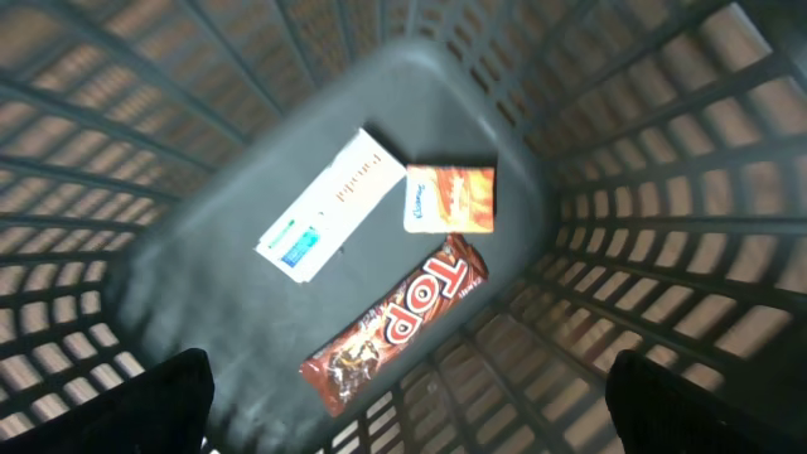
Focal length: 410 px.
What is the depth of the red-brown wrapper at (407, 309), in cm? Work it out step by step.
True span ≈ 17.7 cm
Edge pixels: (317, 391), (474, 249)
Span in pixels = √((474 - 317)² + (391 - 249)²) = 212 px
Depth = focal length · true span / span in pixels = 410 · 17.7 / 212 = 34.2 cm
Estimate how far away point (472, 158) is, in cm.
35.9
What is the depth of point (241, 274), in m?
0.346
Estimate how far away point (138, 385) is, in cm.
7.4
